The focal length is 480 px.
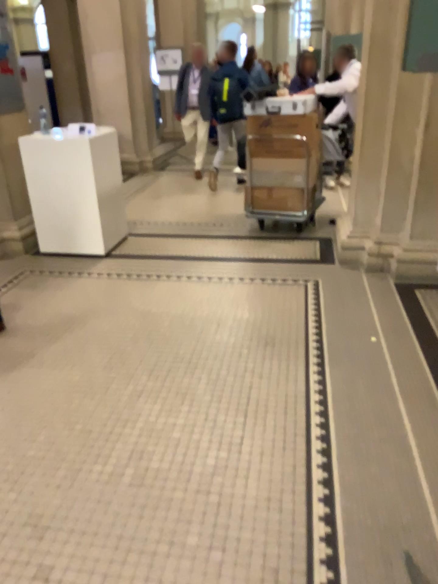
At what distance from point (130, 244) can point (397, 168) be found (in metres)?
2.37

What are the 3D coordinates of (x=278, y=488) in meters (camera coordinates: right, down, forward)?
(0.22, 0.74, 1.81)

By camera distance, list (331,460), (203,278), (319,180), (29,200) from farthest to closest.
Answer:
(319,180)
(29,200)
(203,278)
(331,460)

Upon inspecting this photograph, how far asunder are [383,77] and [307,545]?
2976 mm

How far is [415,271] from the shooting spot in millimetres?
3387

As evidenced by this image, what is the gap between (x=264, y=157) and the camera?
14.2ft

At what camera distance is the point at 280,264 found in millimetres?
3936

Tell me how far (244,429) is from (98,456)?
0.63m

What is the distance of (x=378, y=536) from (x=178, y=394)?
1.09m

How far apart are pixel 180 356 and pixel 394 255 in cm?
183

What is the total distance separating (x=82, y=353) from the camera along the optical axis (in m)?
2.72

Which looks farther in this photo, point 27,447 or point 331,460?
point 27,447

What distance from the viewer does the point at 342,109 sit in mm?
4426

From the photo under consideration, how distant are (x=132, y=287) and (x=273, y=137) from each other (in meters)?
1.85

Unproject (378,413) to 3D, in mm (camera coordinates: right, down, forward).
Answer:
(719, 555, 2184)

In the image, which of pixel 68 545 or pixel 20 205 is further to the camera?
pixel 20 205

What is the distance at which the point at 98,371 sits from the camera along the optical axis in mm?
2549

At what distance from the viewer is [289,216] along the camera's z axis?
14.7ft

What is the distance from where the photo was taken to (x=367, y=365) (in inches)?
100.0

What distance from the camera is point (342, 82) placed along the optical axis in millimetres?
4277

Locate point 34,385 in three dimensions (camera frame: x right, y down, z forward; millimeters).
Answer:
(-943, 484, 2449)

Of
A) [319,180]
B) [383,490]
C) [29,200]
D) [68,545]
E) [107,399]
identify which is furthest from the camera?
[319,180]
